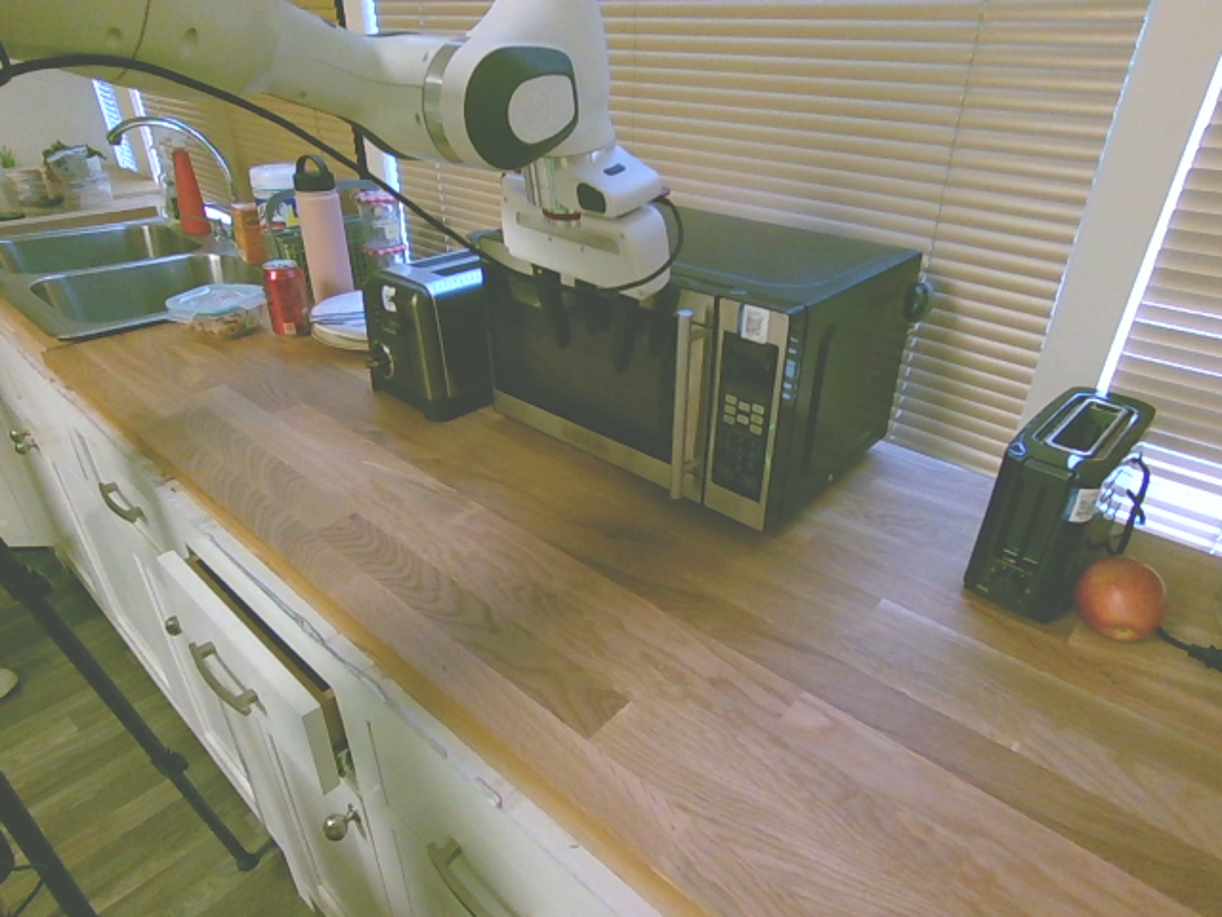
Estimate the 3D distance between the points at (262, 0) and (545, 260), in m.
0.381
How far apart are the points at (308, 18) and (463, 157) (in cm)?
13.5
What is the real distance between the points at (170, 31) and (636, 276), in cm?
38.4
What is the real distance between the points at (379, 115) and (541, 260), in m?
0.210
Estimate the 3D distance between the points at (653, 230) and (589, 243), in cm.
7.0
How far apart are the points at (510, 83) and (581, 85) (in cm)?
8.9
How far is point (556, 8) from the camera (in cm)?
56.8
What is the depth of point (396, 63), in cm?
57.7
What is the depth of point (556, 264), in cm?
74.3
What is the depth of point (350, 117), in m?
0.594
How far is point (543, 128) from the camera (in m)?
0.570
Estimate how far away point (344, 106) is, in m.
0.578
